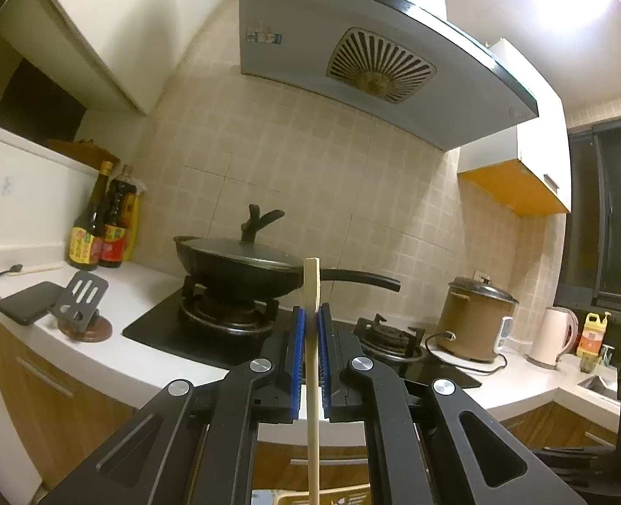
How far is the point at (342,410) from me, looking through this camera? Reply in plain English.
In this image, the depth of the point at (342,410) is roughly 6.8 cm.
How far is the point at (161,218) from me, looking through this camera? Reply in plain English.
In this image, the depth of the point at (161,218) is roughly 76.5 cm.
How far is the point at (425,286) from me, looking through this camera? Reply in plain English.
In this image, the depth of the point at (425,286) is roughly 97.3 cm.
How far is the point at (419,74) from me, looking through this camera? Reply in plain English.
In this image, the depth of the point at (419,74) is roughly 60.1 cm.
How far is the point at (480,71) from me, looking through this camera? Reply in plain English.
In this image, the depth of the point at (480,71) is roughly 45.8 cm.
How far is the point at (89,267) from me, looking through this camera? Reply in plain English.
In this image, the depth of the point at (89,267) is roughly 47.9 cm.
